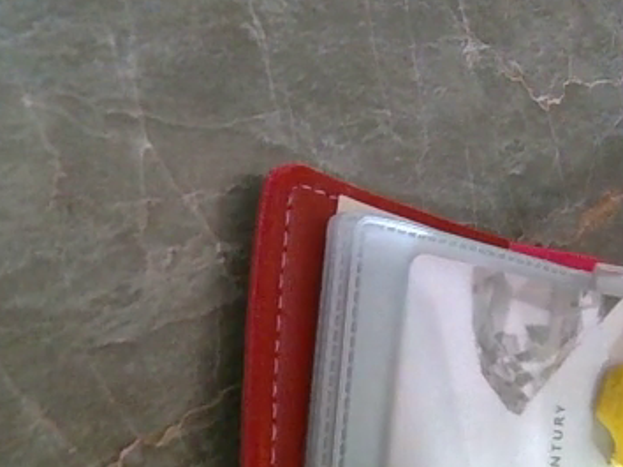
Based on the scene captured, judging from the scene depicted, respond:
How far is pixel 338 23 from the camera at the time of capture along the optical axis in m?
0.117

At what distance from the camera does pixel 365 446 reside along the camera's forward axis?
9.4 cm

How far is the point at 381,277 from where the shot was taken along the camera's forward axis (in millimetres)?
99

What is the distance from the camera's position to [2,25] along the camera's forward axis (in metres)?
0.084

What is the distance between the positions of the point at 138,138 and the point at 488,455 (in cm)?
7.0

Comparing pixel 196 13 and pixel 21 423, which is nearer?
pixel 21 423

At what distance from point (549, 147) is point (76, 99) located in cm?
10.4

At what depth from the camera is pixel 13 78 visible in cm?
8.5

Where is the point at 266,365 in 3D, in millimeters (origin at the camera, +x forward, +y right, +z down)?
(95, -6, 18)

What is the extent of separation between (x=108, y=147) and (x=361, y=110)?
0.148 ft

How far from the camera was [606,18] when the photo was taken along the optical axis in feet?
0.568

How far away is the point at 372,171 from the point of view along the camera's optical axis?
0.388ft

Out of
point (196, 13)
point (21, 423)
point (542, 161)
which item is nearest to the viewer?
point (21, 423)

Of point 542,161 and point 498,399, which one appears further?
point 542,161

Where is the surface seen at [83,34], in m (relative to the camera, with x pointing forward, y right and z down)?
(0.090, -0.028, -0.024)

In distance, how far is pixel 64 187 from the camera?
86 millimetres

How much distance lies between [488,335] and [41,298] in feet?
0.211
